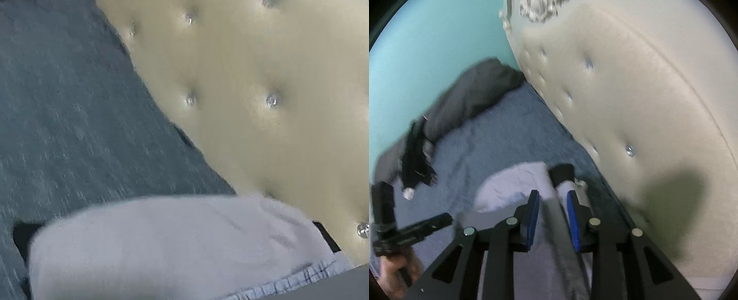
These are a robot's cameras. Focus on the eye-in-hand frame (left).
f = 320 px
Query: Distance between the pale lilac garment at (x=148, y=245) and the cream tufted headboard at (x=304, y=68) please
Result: roughly 0.305 m
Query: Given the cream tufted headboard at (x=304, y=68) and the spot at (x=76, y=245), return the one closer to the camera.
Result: the spot at (x=76, y=245)
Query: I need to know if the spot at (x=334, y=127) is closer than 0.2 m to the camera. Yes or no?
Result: no
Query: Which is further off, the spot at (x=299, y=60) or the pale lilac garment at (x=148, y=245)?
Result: the spot at (x=299, y=60)
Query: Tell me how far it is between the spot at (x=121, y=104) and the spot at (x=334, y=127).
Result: roughly 0.295 m
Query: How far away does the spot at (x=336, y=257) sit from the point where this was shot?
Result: roughly 0.226 m
